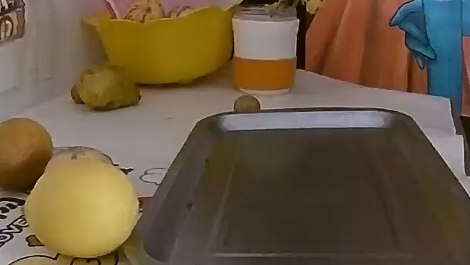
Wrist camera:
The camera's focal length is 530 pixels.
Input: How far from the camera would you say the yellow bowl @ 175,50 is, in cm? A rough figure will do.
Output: 64 cm
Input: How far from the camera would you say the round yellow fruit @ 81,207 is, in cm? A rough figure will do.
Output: 28 cm
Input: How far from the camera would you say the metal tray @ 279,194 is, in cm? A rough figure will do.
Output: 37 cm
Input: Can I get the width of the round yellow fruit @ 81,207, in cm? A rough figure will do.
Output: 6 cm
